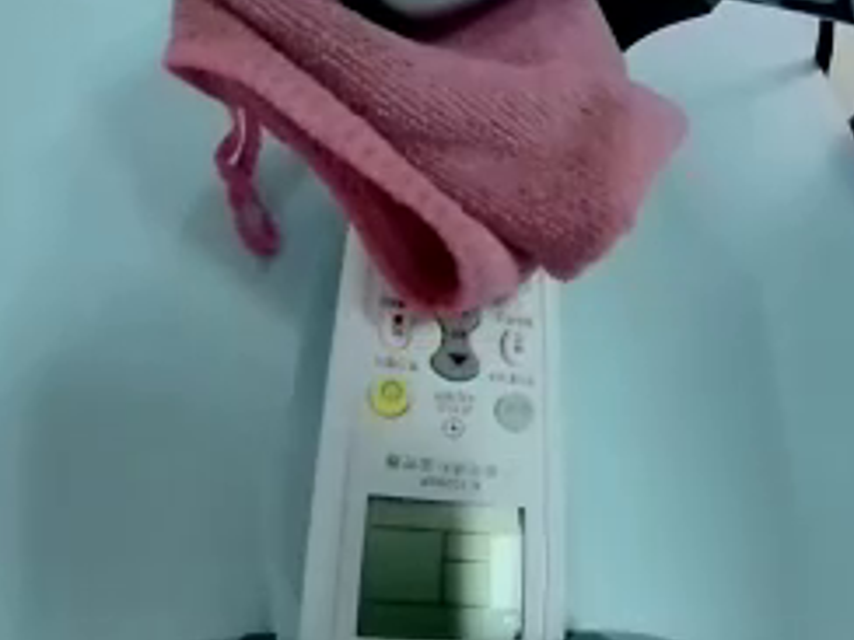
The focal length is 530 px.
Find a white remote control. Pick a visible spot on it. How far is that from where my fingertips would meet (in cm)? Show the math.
Where the fingertips would meet: pixel (450, 621), depth: about 11.0 cm
White remote control: pixel (432, 540), depth: about 9.5 cm
Forward = object depth - fingertip depth = 9.5 - 11.0 = -1.5 cm
Right of the fingertips: about -0.5 cm
Down from the fingertips: about -2.4 cm
Total distance = sqrt(forward^2 + right^2 + down^2) = sqrt((-1.5)^2 + (-0.5)^2 + (-2.4)^2) = 2.9 cm
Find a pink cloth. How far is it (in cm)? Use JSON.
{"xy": [488, 155], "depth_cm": 8.3}
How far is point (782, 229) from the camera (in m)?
0.163
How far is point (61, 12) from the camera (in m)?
0.160
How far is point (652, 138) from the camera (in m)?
0.091
